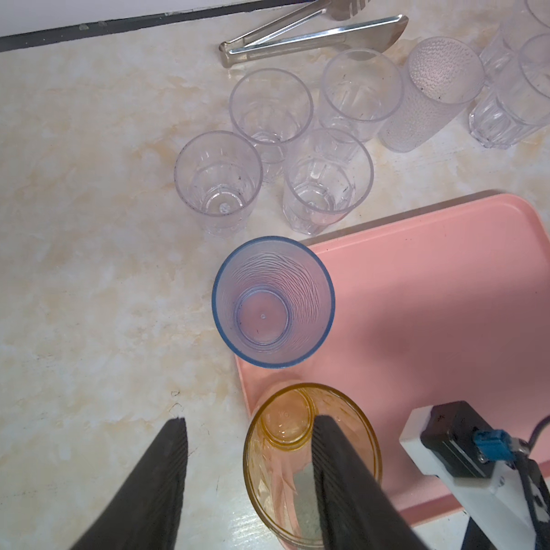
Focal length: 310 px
Q1. To move the salmon-pink rectangular tray at (463, 319) off the picture by the shortest route, should it be slid left or right?
A1. right

Q2. If the image were rotated by four quarter turns, would the frosted tumbler at (441, 71) sit on the left or right?
A2. right

